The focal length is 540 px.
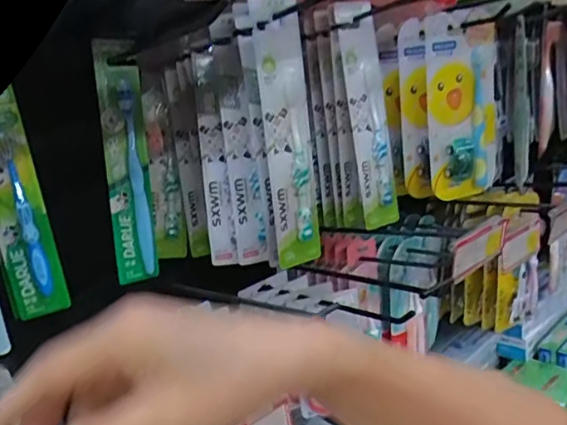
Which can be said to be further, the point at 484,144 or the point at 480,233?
the point at 484,144

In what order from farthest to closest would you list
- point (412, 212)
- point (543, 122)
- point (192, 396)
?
point (543, 122)
point (412, 212)
point (192, 396)

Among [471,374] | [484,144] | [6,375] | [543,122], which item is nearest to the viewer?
[471,374]

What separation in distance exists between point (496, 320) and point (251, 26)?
2.039ft

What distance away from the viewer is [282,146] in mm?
479

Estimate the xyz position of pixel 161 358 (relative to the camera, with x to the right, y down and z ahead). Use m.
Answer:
(-0.050, 0.060, 0.223)

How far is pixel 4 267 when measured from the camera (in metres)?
0.467

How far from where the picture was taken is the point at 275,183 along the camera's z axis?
1.592 feet

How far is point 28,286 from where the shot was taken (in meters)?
0.473

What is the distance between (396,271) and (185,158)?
31.2 cm

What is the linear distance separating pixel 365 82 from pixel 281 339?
0.390 metres

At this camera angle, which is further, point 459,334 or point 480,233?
point 459,334

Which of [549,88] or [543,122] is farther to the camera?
[543,122]

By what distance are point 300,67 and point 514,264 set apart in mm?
331

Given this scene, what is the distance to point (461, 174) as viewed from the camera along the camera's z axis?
61.9 centimetres

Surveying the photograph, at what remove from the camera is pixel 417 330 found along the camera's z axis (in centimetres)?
77.2

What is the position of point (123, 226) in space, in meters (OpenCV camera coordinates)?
(-0.154, 0.013, 0.519)

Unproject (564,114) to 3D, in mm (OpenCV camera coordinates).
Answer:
(553, -192, 1067)

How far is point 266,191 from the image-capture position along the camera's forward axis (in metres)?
0.494

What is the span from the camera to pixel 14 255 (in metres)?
0.466

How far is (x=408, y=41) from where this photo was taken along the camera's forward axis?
61.2 centimetres

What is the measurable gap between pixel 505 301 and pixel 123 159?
0.612 metres

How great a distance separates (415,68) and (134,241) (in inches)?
14.09
